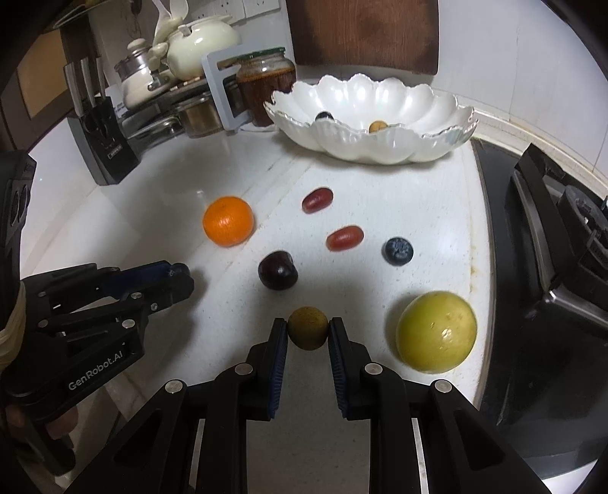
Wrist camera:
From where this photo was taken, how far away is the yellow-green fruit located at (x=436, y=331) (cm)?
10 centimeters
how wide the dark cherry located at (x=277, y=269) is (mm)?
26 millimeters
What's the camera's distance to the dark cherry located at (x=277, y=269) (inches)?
6 inches
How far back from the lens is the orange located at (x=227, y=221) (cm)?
18 centimeters
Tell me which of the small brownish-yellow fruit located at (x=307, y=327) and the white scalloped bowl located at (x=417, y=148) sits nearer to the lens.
the small brownish-yellow fruit
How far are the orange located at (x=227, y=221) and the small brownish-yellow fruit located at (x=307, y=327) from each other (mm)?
114 millimeters
